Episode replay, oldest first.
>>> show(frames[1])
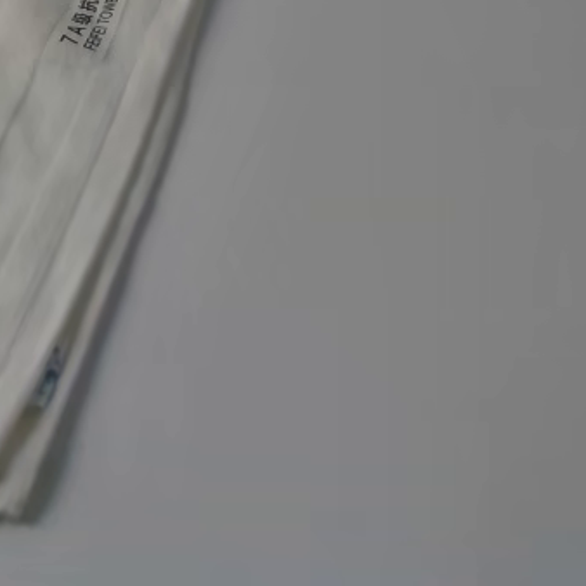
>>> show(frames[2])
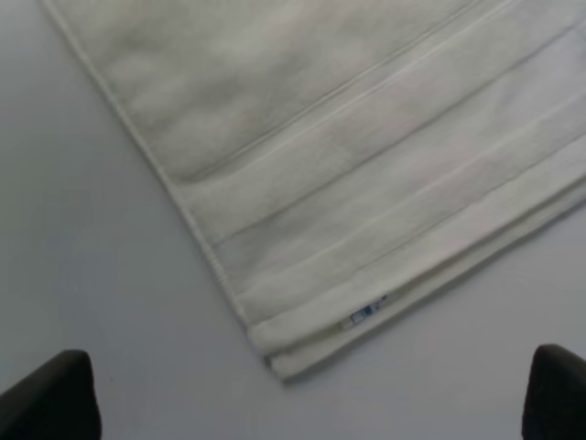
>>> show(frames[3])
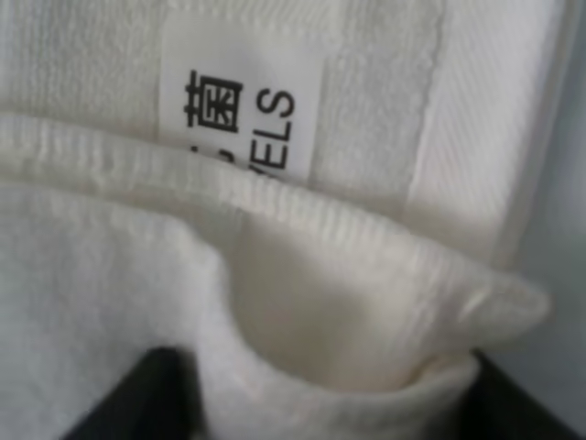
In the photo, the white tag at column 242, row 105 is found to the left of the gripper.
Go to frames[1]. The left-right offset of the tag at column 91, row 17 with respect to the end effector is 47 millimeters left.
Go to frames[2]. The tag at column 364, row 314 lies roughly 172 millimeters from the fingertips.
